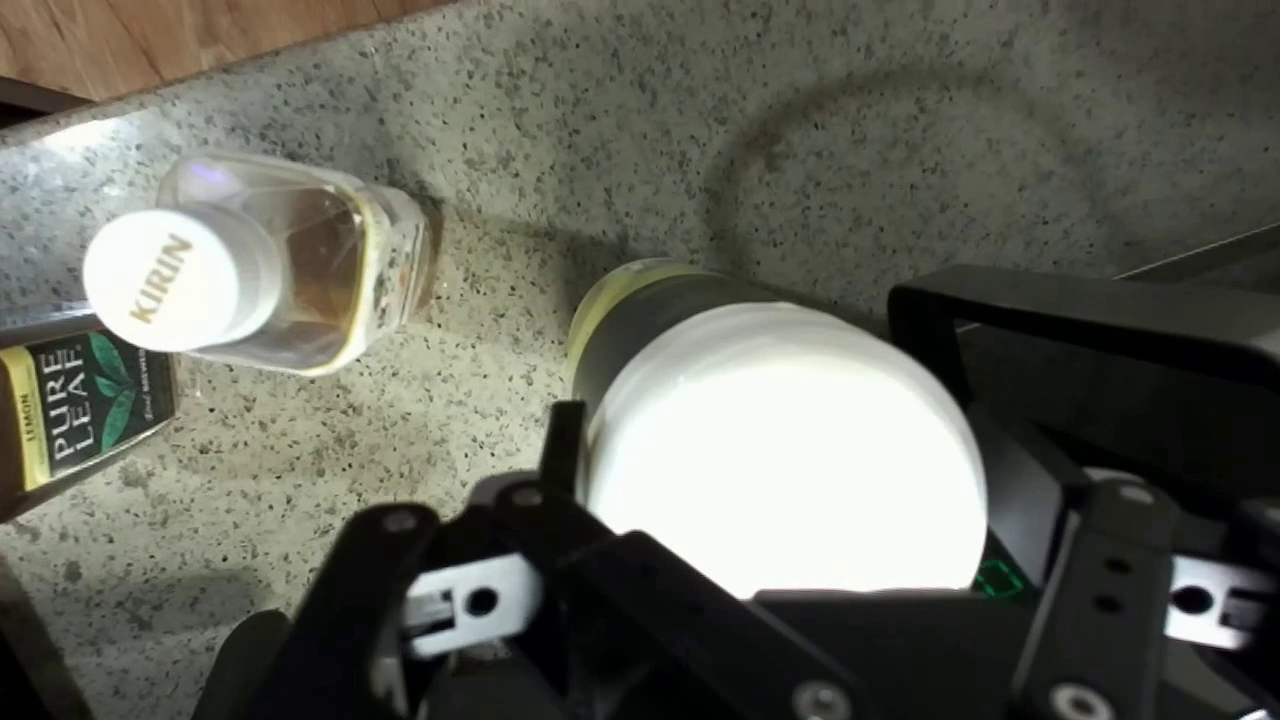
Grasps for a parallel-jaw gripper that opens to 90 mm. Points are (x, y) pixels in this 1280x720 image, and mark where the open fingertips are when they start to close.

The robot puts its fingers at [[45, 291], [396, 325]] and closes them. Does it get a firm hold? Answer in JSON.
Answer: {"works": true}

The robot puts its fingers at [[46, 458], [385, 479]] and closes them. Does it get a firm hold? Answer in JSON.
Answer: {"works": false, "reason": "misses"}

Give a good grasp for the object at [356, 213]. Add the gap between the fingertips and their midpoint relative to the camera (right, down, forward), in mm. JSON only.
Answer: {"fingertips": [[197, 392], [250, 142]], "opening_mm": 63, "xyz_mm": [-102, -22, 178]}

